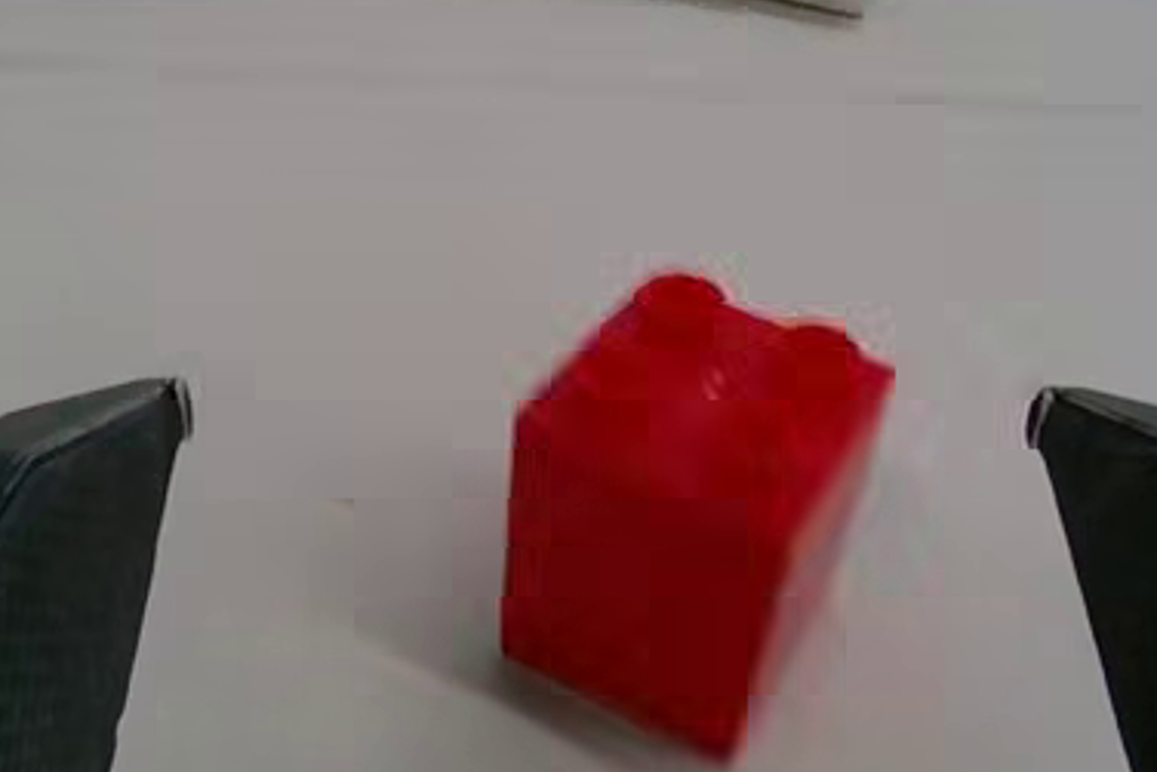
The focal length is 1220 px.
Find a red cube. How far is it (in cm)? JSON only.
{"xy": [687, 512], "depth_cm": 11.7}
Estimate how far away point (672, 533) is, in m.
0.120
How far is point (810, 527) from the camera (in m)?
0.119
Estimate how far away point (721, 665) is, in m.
0.125
